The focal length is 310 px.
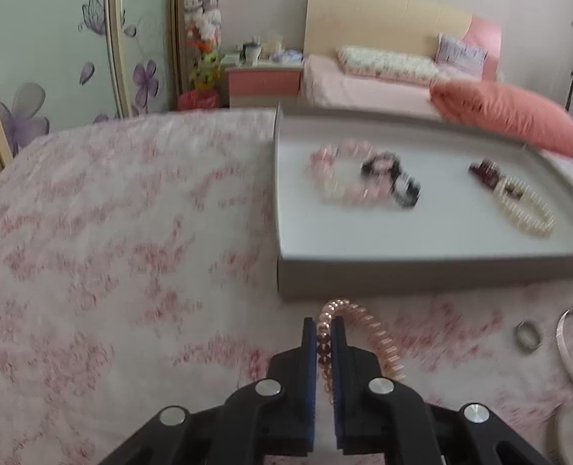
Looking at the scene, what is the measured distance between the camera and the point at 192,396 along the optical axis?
0.418 ft

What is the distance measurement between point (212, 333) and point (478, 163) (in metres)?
0.32

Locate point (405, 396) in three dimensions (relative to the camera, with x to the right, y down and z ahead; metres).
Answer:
(0.029, 0.040, 0.064)

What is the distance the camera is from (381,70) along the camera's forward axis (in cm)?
152.8

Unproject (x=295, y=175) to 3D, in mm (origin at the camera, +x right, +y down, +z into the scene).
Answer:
(7, -48, 257)

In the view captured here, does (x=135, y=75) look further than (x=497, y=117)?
Yes

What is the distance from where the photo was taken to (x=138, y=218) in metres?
0.22

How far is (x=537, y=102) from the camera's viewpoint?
954 mm

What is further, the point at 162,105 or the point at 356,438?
the point at 162,105

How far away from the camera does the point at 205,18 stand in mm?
1554

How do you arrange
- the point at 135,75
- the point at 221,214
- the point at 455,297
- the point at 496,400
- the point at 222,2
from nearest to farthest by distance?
the point at 496,400 < the point at 455,297 < the point at 221,214 < the point at 135,75 < the point at 222,2

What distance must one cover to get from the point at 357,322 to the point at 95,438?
14.5 centimetres

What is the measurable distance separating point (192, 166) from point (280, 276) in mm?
168

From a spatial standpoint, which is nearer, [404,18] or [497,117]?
[497,117]

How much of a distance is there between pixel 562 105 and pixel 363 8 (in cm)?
225.9

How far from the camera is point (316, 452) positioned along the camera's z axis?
109 millimetres

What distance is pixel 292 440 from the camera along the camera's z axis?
0.06m

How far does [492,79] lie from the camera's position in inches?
71.40

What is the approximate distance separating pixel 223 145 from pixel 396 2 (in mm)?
2101

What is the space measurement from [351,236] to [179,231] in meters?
0.12

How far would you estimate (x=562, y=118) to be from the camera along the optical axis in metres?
0.91

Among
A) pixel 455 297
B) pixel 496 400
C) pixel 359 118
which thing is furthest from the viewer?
pixel 359 118

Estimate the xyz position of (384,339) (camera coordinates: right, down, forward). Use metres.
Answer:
(0.042, 0.046, 0.122)
